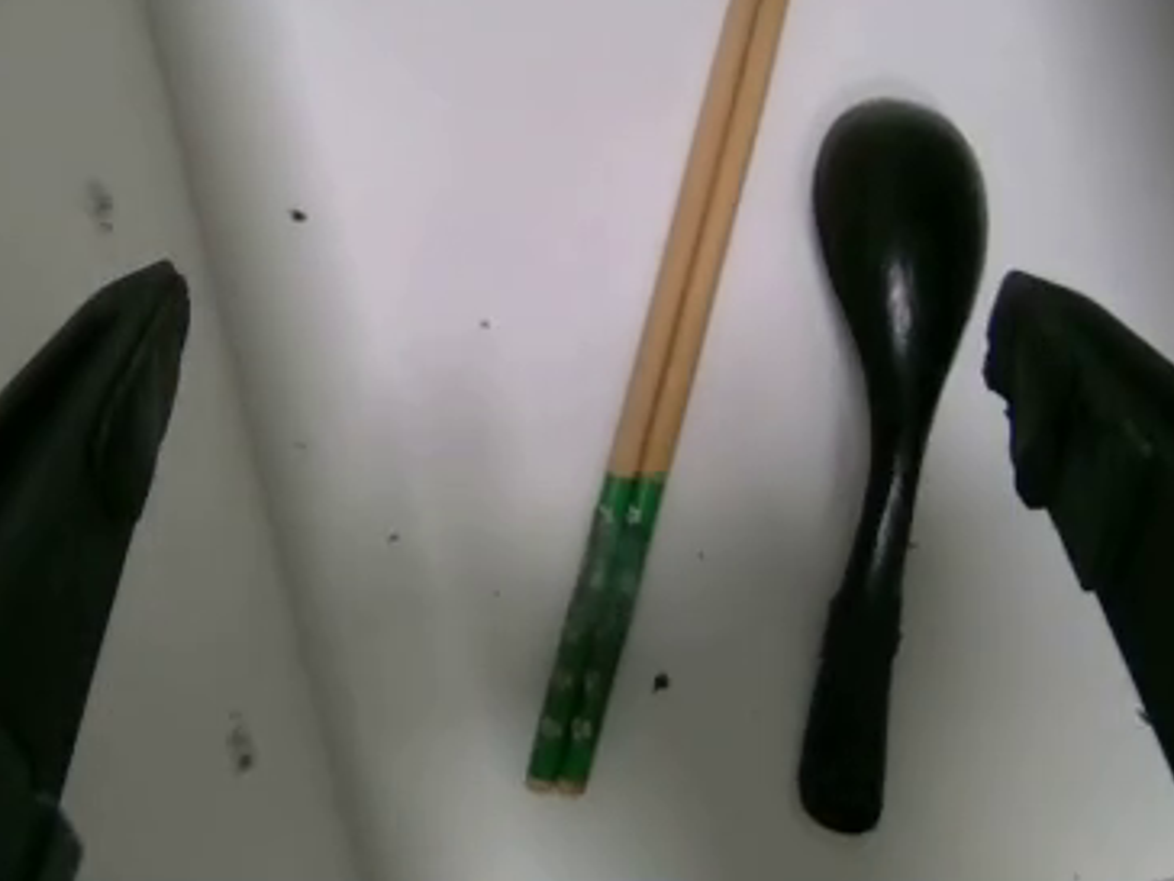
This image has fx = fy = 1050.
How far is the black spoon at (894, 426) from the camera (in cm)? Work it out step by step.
Actual span ≈ 12.6 cm
Opposite edges: (888, 696), (902, 106)
Apparent span = √((902 - 888)² + (696 - 106)²) = 590 px
Distance = focal length × actual span / apparent span = 1050 × 12.6 / 590 = 22.4 cm
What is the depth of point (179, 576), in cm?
18.9
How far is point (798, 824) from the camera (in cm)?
23.1
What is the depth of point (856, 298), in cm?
22.3
